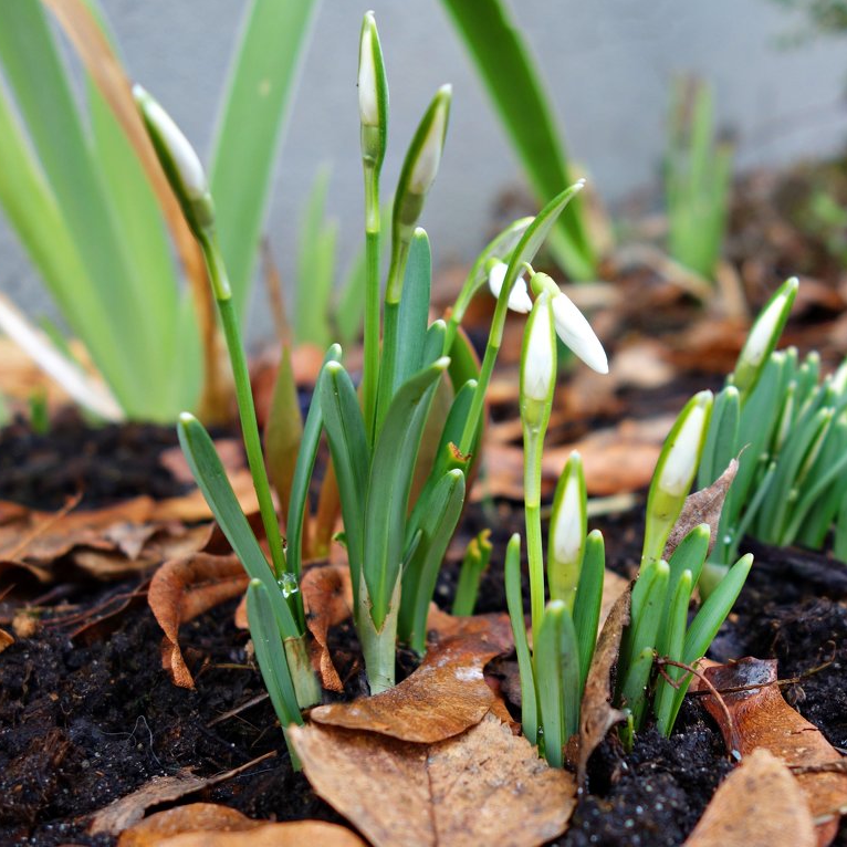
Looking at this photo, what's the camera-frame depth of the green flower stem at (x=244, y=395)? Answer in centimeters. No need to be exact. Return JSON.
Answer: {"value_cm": 21}
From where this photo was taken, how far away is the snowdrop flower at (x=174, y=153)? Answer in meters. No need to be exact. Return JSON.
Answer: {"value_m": 0.19}
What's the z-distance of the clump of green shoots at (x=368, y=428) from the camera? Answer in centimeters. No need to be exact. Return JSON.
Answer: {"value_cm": 23}
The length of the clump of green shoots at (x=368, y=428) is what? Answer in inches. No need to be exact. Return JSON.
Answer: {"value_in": 5}
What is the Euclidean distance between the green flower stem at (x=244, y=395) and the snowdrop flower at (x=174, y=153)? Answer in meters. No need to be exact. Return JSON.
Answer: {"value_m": 0.05}
